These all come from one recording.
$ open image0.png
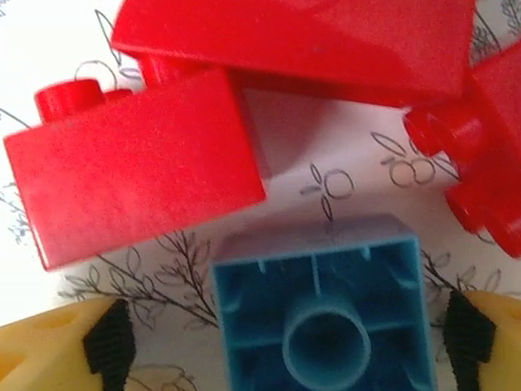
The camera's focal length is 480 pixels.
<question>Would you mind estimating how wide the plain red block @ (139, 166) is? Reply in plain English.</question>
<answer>The breadth of the plain red block @ (139, 166) is about 1.9 centimeters.</answer>
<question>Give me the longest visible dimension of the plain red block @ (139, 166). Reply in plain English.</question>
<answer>The actual length of the plain red block @ (139, 166) is close to 3.1 centimeters.</answer>
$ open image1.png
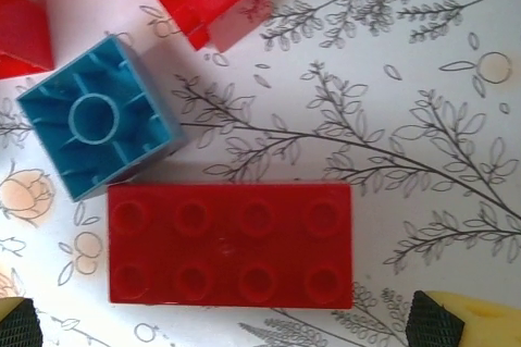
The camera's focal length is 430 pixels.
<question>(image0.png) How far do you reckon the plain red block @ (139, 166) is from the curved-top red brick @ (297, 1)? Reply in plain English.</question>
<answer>From the plain red block @ (139, 166) to the curved-top red brick @ (297, 1) it is 3.0 centimeters.</answer>
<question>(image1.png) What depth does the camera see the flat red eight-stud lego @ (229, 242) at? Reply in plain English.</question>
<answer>The picture puts the flat red eight-stud lego @ (229, 242) at a depth of 10.8 centimeters.</answer>
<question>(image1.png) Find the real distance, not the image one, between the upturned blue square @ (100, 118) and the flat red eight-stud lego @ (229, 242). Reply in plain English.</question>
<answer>The real-world distance between the upturned blue square @ (100, 118) and the flat red eight-stud lego @ (229, 242) is approximately 4.8 centimeters.</answer>
